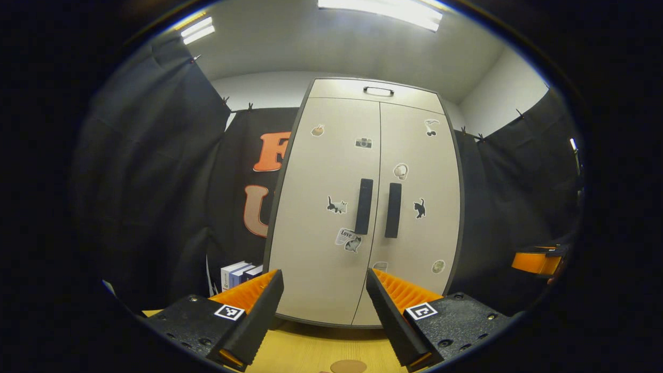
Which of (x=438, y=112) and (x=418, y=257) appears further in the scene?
(x=438, y=112)

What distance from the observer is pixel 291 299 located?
0.357 meters

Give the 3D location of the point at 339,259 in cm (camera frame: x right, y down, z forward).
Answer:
(2.1, 20.1, 37.9)

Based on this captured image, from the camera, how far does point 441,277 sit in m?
0.330

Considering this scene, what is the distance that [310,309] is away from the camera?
348 millimetres

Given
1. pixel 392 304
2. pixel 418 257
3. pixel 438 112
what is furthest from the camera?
pixel 438 112

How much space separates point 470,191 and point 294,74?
1.936 m

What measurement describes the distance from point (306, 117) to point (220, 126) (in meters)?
0.813

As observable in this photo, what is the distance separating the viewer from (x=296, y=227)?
1.334 feet

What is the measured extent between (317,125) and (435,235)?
0.490m

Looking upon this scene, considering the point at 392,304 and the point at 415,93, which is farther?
the point at 415,93

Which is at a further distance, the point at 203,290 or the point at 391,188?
the point at 203,290

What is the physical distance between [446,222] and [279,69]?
2147mm

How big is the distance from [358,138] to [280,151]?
0.670m

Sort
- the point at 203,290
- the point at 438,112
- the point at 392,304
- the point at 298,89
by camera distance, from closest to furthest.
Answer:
the point at 392,304 → the point at 438,112 → the point at 203,290 → the point at 298,89

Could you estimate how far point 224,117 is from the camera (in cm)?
93.9

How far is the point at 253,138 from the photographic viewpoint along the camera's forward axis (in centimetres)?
103.0

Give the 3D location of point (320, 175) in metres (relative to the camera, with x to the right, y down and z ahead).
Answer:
(-0.028, -0.032, 0.441)

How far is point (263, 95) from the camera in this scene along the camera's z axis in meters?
1.335

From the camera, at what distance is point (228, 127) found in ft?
3.320

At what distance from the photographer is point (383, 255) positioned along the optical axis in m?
0.375

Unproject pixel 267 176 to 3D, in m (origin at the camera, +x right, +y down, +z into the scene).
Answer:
(-0.375, -0.068, 0.959)

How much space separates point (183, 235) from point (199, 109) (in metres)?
0.784
